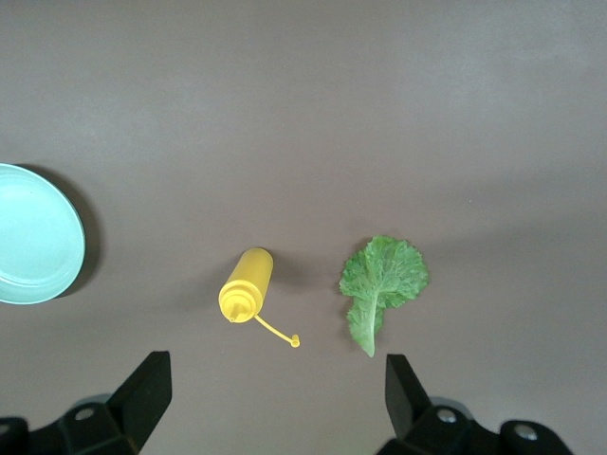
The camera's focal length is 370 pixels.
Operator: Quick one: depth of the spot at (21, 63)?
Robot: About 464 mm
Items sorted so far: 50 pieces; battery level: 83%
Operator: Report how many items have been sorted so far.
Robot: 50 pieces
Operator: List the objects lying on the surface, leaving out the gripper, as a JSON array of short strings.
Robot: ["light turquoise plate", "yellow squeeze bottle", "green lettuce leaf"]
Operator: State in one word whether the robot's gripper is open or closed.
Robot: Open
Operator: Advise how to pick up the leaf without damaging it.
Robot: Grip it gently by its thick pale stem so the thin part doesn't tear.
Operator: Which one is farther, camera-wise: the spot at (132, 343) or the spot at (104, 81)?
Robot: The spot at (132, 343)
